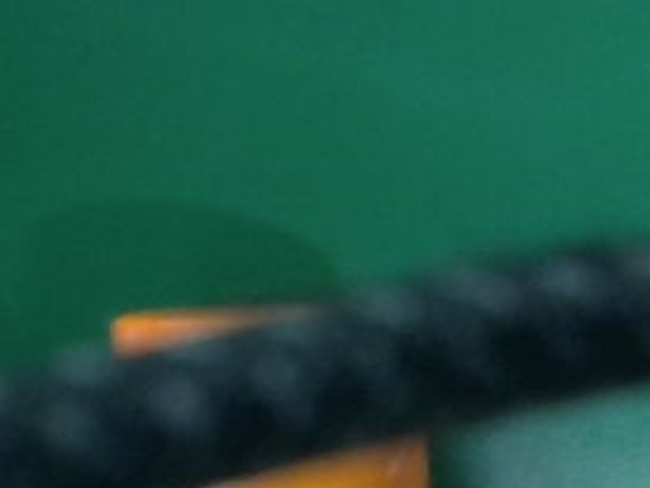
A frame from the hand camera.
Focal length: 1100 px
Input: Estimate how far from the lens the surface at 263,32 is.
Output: 18.1 cm
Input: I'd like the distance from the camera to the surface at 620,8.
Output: 19.3 cm
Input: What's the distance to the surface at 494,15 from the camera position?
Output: 18.9 cm
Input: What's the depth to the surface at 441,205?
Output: 18.8 cm
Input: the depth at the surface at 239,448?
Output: 14.7 cm
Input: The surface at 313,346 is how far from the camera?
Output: 15.7 cm
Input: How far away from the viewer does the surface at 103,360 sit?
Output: 15.2 cm
